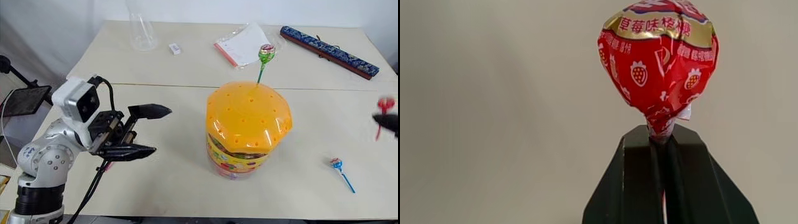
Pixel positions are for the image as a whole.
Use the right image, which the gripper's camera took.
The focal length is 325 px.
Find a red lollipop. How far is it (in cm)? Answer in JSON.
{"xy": [659, 63], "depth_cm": 7.5}
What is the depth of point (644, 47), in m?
0.076
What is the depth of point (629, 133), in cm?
8.8
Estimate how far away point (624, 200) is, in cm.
6.5
